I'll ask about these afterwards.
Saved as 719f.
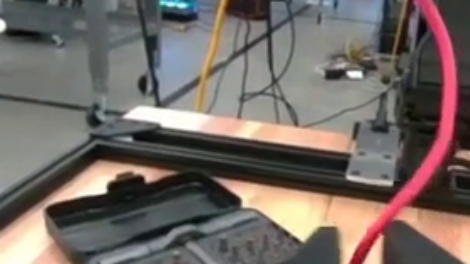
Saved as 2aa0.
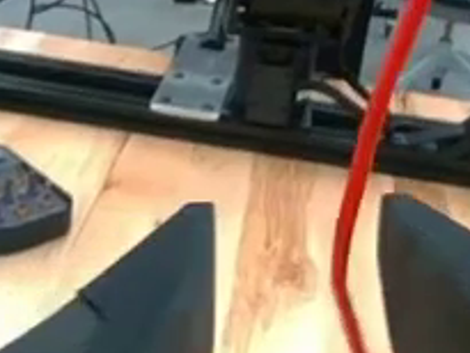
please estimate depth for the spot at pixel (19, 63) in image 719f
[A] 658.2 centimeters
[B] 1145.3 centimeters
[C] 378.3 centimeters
[C]
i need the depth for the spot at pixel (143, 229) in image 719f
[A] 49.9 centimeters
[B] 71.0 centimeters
[A]
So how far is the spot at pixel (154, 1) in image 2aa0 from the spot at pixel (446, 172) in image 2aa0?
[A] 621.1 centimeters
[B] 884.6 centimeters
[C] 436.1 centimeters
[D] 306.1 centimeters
[D]
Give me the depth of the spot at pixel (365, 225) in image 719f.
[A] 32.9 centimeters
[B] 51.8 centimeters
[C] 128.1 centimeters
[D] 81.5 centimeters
[B]
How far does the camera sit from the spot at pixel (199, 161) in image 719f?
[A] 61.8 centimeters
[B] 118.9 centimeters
[A]
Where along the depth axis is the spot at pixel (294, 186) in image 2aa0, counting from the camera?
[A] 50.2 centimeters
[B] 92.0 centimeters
[A]
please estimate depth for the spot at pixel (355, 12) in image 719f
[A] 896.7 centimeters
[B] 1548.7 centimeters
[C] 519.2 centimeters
[C]
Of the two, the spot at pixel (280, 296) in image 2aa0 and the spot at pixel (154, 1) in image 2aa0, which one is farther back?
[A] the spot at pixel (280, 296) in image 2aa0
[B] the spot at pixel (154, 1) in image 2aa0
[B]
